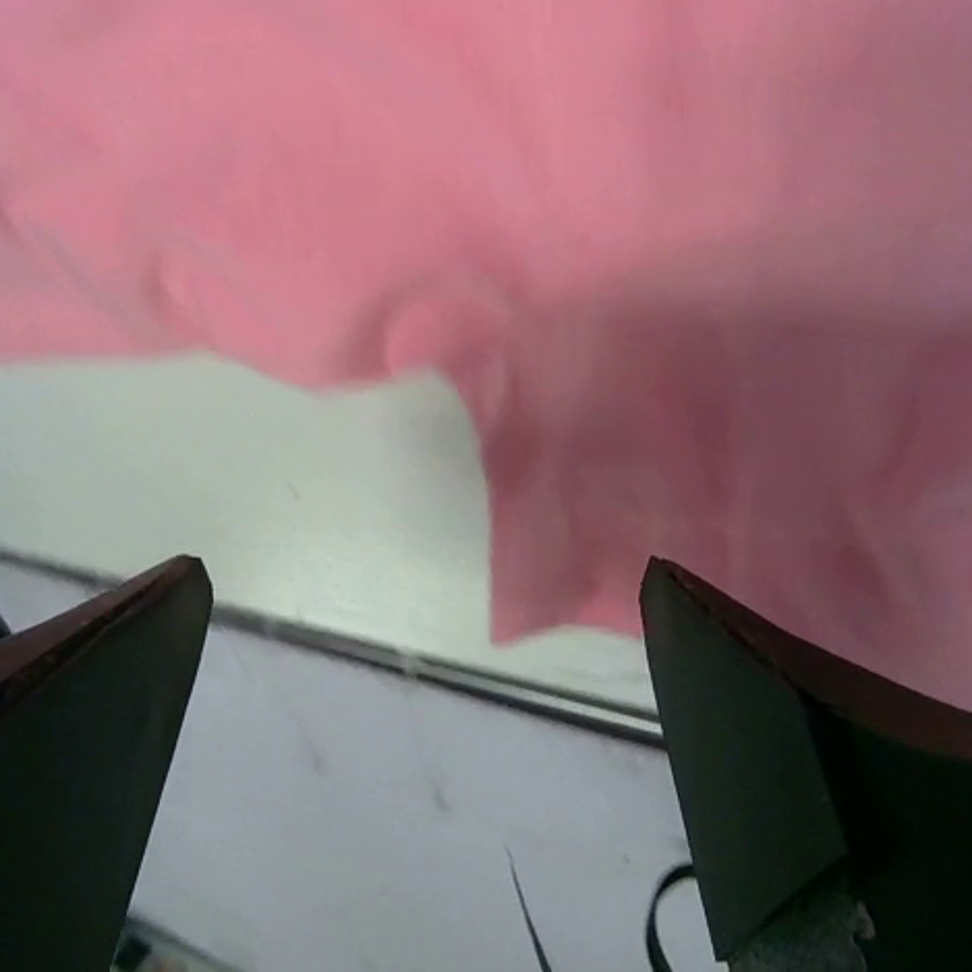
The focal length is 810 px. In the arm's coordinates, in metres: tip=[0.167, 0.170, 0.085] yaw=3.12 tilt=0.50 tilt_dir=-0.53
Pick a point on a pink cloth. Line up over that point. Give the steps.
Pink cloth: at (751, 251)
Spot straight below the gripper: (562, 391)
Error right in the image ≈ 0.037 m
Error up in the image ≈ 0.043 m
Image right, in the arm's axes = (cos(yaw), sin(yaw)) = (cos(3.12), sin(3.12)) = (-1.000, 0.022)
Image up, in the arm's axes = (-sin(yaw), cos(yaw)) = (-0.022, -1.000)
Move = error right · image right + error up · image up = 0.037 · (-1.000, 0.022) + 0.043 · (-0.022, -1.000) = (-0.038, -0.042) m
Target = tip + move = (0.167, 0.170) + (-0.038, -0.042) = (0.129, 0.128) m
Distance to move = √((-0.038)² + (-0.042)²) = 0.057 m
Lined up before moving (within 0.02 m)? 0.057 ≥ 0.02, so no
